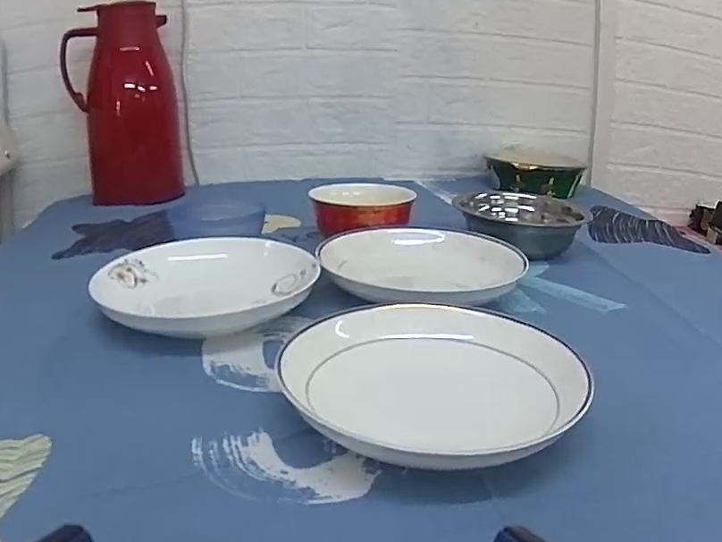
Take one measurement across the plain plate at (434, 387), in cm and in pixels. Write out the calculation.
Actual size ≈ 17.3 cm
Opposite edges: (278, 373), (590, 400)
Size in pixels = √((590 - 278)² + (400 - 373)²) = 313 px
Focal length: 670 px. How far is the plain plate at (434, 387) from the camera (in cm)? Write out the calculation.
Distance from the camera = focal length × actual size / size in pixels = 670 × 17.3 / 313 = 37.0 cm
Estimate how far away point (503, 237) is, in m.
0.623
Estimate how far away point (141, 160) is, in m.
0.885
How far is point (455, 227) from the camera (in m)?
0.765
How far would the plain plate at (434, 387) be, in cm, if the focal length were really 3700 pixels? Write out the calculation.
Distance from the camera = focal length × actual size / size in pixels = 3700 × 17.3 / 313 = 204.5 cm
